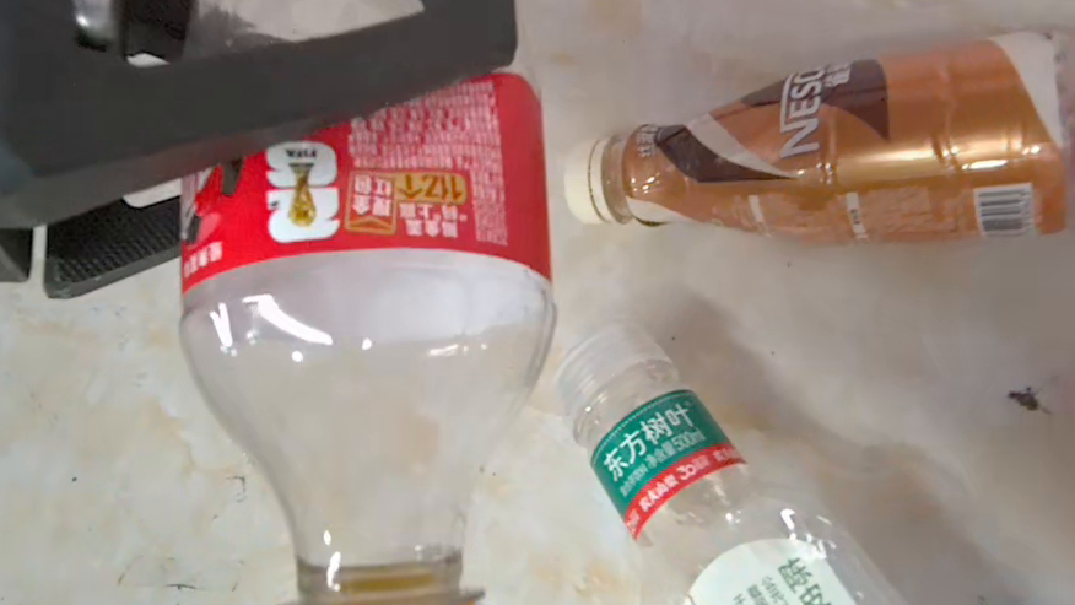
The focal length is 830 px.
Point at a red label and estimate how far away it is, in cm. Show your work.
Pixel: (427, 172)
Opposite edges: (195, 184), (545, 174)
Apparent span = sqrt((545 - 195)**2 + (184 - 174)**2) = 350 px
Real span ~ 5.4 cm
Distance from the camera = focal length * real span / apparent span = 830 * 5.4 / 350 = 12.8 cm
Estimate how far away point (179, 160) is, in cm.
10.5
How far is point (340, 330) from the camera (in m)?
0.118
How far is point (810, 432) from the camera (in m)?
0.279
